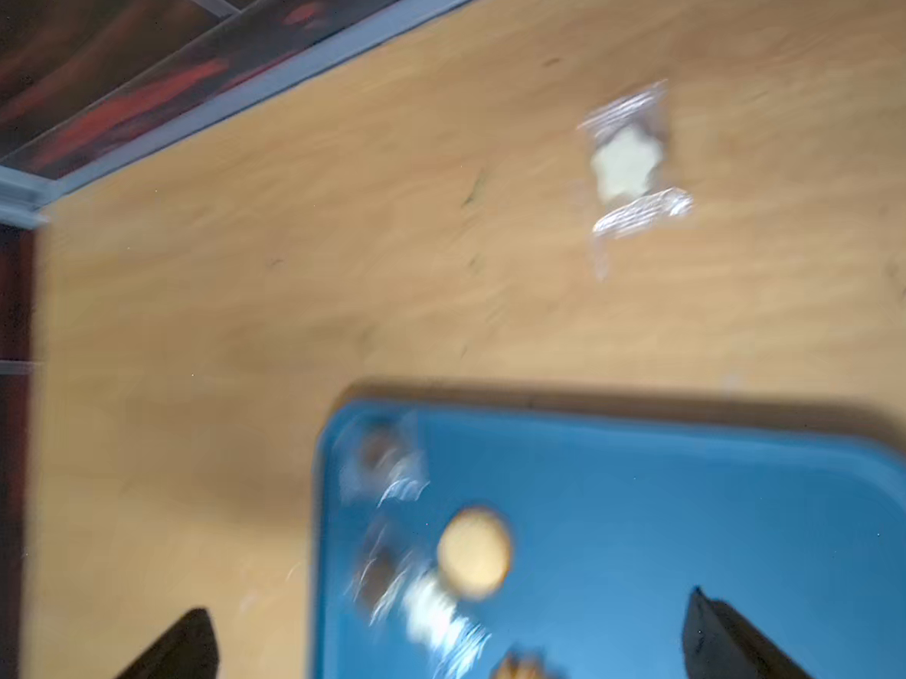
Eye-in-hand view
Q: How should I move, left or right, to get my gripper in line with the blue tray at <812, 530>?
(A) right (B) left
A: A
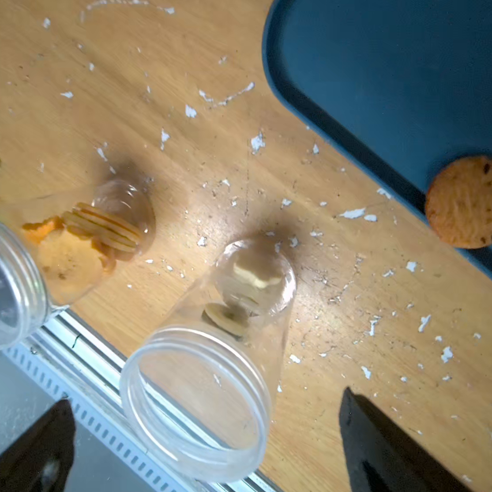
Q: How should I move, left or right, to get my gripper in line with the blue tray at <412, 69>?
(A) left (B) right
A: B
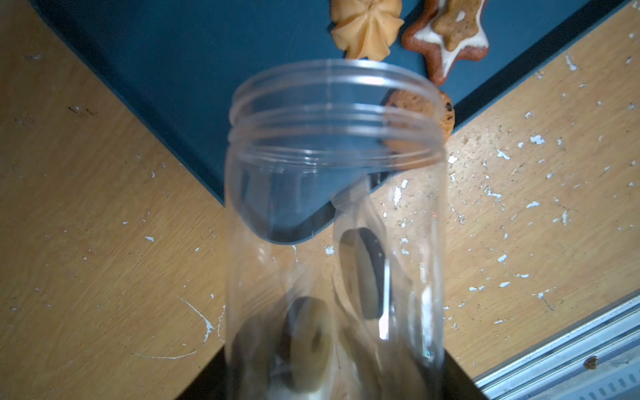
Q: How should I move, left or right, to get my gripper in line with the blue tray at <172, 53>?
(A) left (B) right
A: A
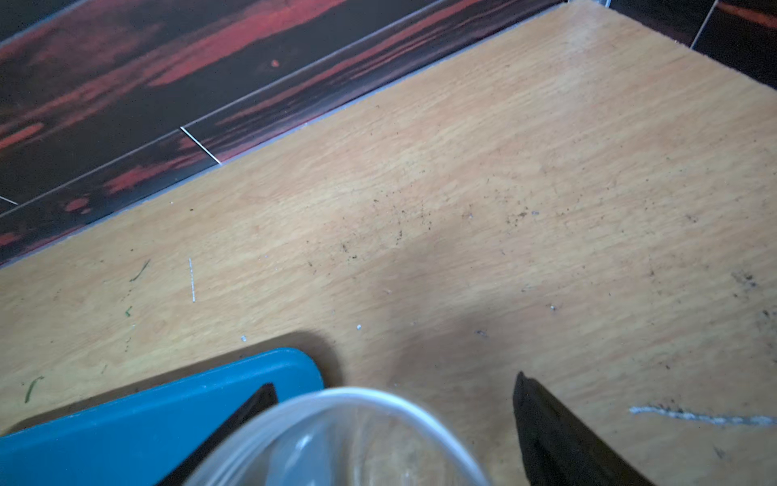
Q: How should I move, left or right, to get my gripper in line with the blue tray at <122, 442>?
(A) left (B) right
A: A
